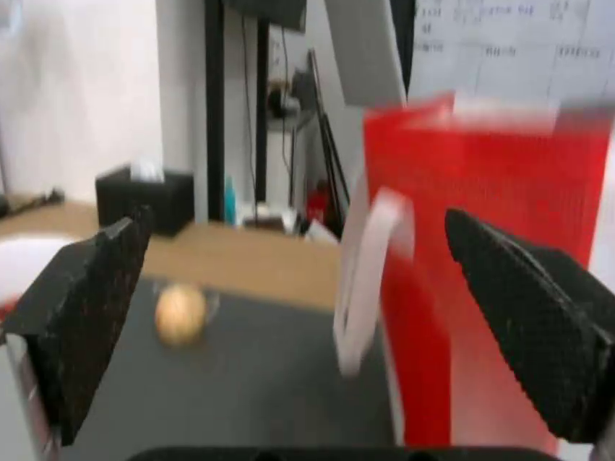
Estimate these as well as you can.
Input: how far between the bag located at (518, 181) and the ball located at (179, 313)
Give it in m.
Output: 0.441 m
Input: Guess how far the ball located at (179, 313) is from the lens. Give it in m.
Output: 0.506 m
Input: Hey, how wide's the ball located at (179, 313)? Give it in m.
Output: 0.076 m
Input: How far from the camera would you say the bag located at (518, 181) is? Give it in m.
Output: 0.161 m
